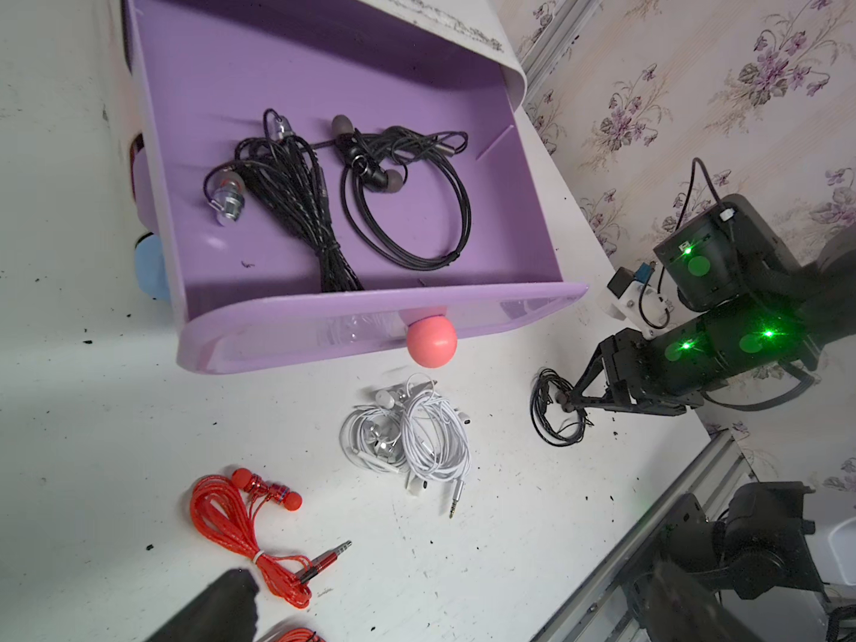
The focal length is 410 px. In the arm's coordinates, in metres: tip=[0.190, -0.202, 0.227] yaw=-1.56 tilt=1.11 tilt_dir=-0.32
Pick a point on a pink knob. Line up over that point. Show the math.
Pink knob: pixel (433, 341)
Where the gripper would land: (262, 603)
Gap right in the picture: about 0.018 m
Gap up in the picture: about 0.094 m
Picture right, in the arm's axes = (cos(yaw), sin(yaw)) = (cos(-1.56), sin(-1.56)) = (0.011, -1.000)
Picture up, in the arm's axes = (-sin(yaw), cos(yaw)) = (1.000, 0.011)
Move = gap right * picture right + gap up * picture up = 0.018 * (0.011, -1.000) + 0.094 * (1.000, 0.011) = (0.094, -0.017) m
New position = tip + move = (0.190, -0.202) + (0.094, -0.017) = (0.284, -0.219) m
Length of the move = sqrt(0.094^2 + (-0.017)^2) = 0.096 m
Already lined up (within 0.02 m)? 0.096 >= 0.02, so no
